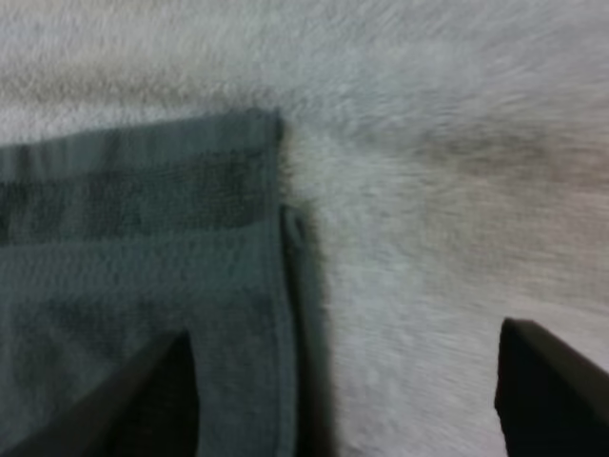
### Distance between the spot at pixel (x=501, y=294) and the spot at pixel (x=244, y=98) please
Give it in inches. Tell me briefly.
4.7 in or so.

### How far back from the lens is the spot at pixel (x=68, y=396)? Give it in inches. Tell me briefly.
It's roughly 10.5 in from the lens.

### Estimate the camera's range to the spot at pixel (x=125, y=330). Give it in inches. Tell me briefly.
The spot at pixel (x=125, y=330) sits about 9.9 in away.

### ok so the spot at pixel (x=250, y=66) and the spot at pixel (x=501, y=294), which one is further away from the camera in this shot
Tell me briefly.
It's the spot at pixel (x=250, y=66).

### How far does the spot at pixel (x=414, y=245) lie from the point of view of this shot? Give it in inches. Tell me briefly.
I'd say 7.8 in.

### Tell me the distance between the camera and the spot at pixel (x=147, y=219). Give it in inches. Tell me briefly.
That's 9.8 in.

